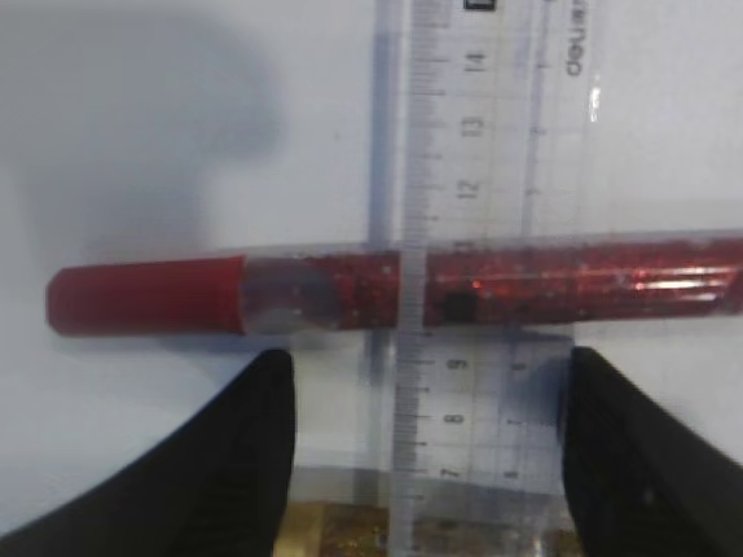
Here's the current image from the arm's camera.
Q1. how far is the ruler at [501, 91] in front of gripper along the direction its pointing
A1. 0.012 meters

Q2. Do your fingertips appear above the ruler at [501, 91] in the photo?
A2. no

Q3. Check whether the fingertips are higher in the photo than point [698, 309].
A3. no

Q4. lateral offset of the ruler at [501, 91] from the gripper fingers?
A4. right: 0.013 meters

